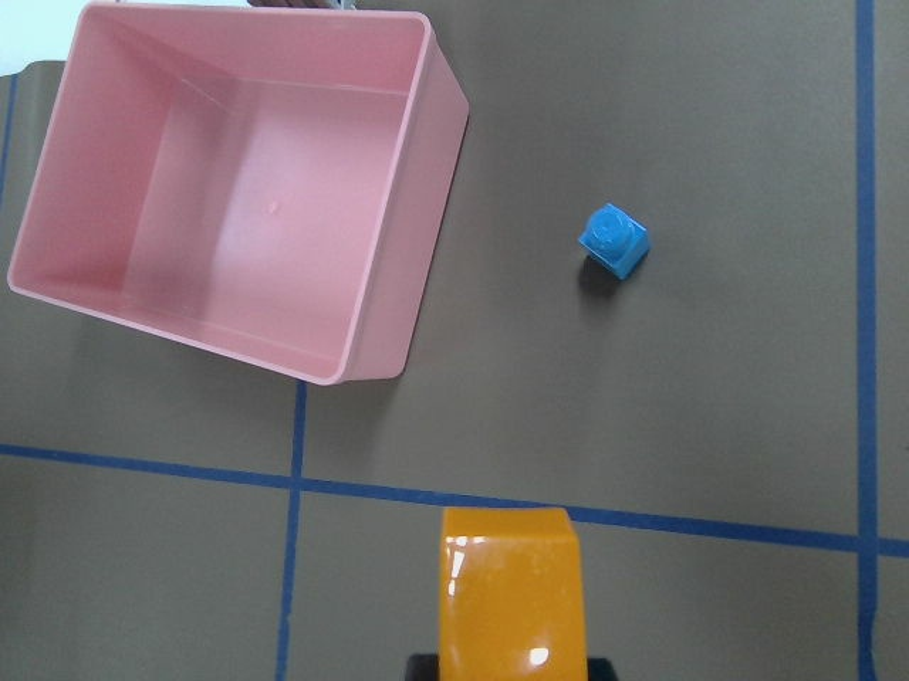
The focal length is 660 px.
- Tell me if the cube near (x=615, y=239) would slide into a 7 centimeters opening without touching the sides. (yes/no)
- yes
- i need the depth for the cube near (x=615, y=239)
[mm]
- about 399 millimeters
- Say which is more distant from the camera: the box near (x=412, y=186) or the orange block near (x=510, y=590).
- the box
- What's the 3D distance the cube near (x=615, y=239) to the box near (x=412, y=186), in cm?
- about 13.7 centimeters
